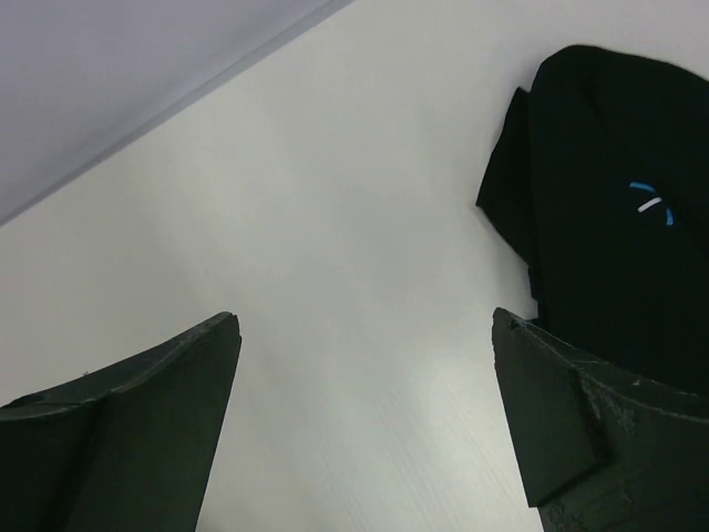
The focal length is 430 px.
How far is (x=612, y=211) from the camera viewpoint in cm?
32.5

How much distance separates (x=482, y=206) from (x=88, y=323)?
0.39m

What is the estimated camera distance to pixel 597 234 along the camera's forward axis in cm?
32.6

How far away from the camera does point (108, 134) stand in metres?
0.42

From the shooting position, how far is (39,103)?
1.158 feet

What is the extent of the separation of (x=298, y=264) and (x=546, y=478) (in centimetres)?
31.4

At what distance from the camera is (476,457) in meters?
0.36

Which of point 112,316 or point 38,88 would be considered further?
point 112,316

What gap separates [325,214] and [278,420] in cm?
19.0

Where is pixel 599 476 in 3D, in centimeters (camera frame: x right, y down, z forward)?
(4.5, 3.9, 7.9)

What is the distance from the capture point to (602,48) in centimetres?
38.2

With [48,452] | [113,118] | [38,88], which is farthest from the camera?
[113,118]

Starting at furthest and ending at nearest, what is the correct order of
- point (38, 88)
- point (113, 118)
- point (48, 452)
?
point (113, 118) > point (38, 88) > point (48, 452)

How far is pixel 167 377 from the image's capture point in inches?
3.81

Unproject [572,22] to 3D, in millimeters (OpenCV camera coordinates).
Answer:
(192, -221, 387)

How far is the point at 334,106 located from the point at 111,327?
0.30 metres

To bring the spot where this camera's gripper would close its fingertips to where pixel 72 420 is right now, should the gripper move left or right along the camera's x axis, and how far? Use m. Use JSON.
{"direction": "left", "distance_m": 0.045}

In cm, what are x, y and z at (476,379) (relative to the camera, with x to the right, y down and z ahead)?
(10.0, 9.7, 37.0)

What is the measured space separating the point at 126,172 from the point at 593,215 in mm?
423

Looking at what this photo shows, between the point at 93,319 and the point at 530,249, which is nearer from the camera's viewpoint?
the point at 530,249

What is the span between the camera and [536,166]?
0.35m

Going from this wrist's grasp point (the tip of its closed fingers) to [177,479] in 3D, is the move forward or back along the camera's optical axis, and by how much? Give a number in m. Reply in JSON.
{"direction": "back", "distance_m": 0.047}

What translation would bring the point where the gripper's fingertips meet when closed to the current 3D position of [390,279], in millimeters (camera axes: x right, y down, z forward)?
(26, -8, 236)

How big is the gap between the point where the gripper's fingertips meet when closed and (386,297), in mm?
236

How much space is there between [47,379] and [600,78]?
56.4 centimetres

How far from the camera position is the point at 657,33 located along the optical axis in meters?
0.38
